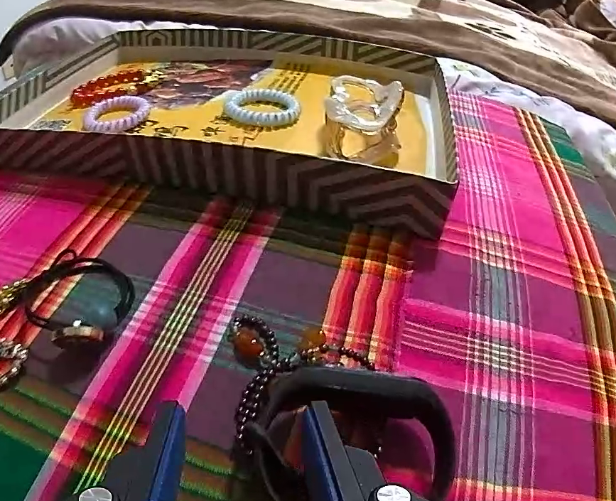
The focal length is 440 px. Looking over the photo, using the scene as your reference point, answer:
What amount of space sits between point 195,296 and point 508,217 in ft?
0.617

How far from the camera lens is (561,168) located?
12.35 inches

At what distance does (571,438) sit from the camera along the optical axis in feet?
0.471

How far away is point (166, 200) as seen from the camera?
23.0cm

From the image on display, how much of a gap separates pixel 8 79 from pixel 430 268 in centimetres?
169.9

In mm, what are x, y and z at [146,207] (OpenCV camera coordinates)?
(-86, -24, 225)

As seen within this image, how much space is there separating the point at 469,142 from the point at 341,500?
11.89 inches

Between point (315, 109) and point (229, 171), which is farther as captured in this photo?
point (315, 109)

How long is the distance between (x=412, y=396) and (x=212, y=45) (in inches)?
15.38

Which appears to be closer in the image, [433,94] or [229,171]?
[229,171]

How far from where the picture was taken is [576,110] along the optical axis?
63.6 cm

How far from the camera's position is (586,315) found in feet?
0.641

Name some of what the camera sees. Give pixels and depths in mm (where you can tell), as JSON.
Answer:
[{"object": "tray", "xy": [215, 170], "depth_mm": 221}, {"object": "black band", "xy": [357, 397]}, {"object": "dark bead string", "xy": [265, 354]}, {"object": "clear bangle", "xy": [362, 113]}, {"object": "pale blue coil band", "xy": [261, 107]}]

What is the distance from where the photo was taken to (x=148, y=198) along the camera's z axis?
23.2cm

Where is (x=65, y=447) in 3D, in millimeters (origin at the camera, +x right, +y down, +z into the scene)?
(-83, 67, 123)

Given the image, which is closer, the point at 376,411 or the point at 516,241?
the point at 376,411

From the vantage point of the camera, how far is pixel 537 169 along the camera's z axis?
0.303 m

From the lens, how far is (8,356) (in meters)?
0.142
